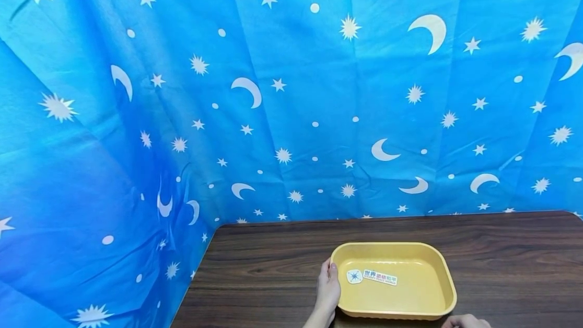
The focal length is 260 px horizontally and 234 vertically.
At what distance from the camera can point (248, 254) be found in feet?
2.38

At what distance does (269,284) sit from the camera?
0.64 metres

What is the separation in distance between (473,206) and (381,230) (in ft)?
0.83

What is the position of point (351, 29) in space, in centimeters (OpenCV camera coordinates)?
(10.3, -25.8, 43.1)

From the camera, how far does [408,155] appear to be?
1.904 ft

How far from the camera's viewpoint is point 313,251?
686 mm

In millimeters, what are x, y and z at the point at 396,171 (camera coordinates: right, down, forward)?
(258, 21, 611)

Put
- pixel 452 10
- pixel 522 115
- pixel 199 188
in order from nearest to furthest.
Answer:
pixel 452 10, pixel 522 115, pixel 199 188

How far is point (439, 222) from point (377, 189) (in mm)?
213

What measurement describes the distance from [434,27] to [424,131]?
0.22 m

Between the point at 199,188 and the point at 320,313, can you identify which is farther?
the point at 199,188

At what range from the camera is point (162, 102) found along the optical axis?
0.56m

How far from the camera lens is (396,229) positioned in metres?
0.69

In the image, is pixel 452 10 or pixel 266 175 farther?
pixel 266 175

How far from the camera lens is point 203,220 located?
0.76 m

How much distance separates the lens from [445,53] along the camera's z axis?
17.79 inches

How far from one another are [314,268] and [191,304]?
300mm

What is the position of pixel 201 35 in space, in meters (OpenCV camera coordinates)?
(-0.168, -0.266, 0.489)

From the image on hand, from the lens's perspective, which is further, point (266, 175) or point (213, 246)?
point (213, 246)

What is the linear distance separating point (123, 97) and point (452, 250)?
78.1cm

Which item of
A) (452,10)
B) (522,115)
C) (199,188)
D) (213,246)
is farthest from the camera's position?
(213,246)

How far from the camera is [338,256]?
0.60 metres

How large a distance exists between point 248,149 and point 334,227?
0.34m
